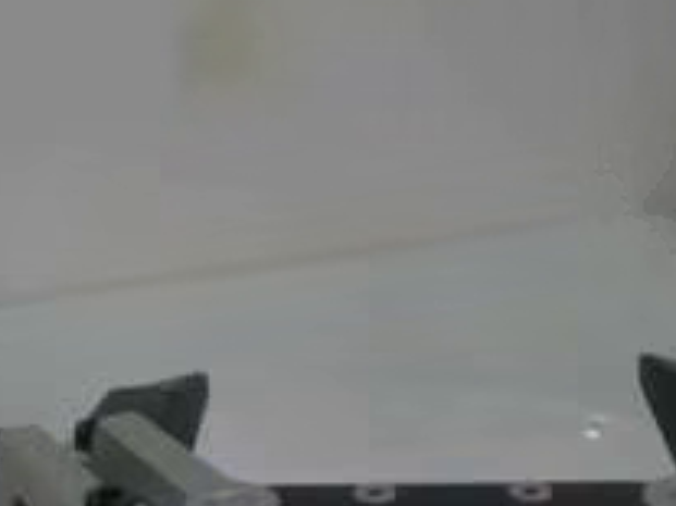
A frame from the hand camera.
Q: Taking depth into account, what's the distance between point (279, 109) and point (230, 217)? [cm]
A: 7.2
Q: Find the distance between point (357, 458) and point (458, 416). [cm]
A: 5.4
Q: I'm wondering how far point (377, 337) is from point (14, 360). [cm]
A: 18.7
Q: Tell me the distance from the viewpoint to point (357, 458). [cm]
A: 42.3
Q: From where this photo was taken, how far away is point (220, 272)? [cm]
A: 66.2
Q: Depth reading at point (458, 416)? [cm]
A: 45.3
Q: How far is point (377, 337) from me, looking through this camera? [cm]
A: 55.0
Q: Point (230, 217) is how far from the camera? [cm]
A: 66.2
